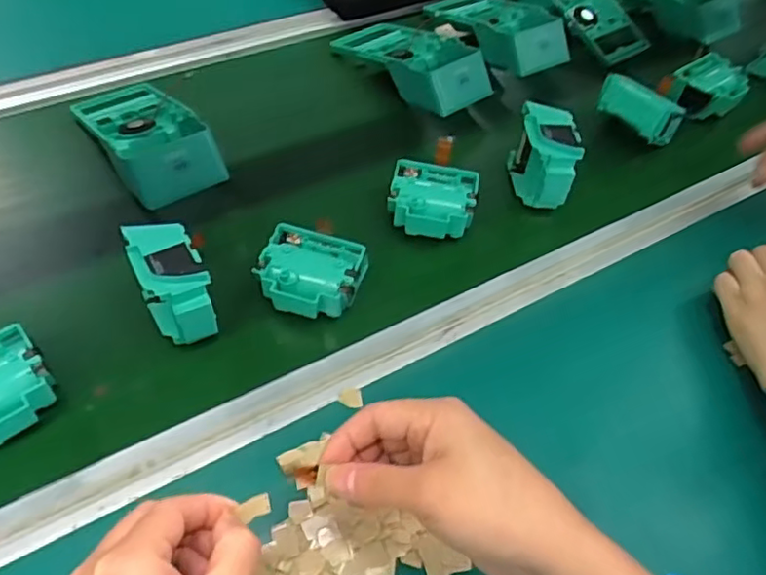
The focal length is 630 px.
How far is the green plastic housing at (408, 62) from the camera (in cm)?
67.0
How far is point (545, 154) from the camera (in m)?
0.546
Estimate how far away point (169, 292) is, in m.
0.434
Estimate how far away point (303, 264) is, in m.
0.469
